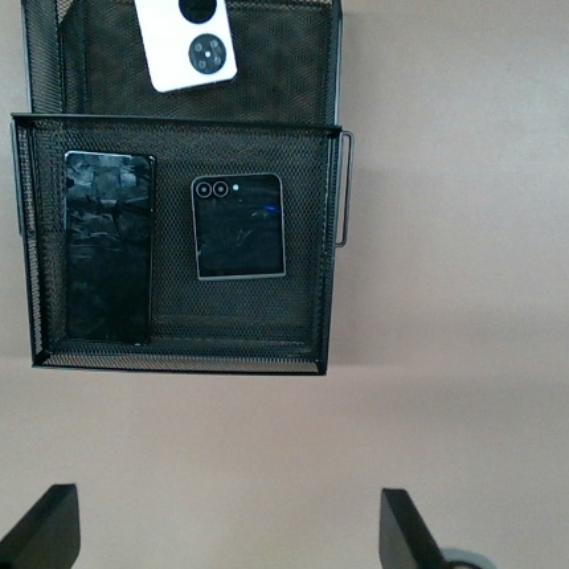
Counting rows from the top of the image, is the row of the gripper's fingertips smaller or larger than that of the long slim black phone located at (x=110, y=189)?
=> larger
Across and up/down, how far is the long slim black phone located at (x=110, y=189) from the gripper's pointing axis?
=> 112mm left / 130mm up
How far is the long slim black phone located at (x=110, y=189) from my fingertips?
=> 311mm
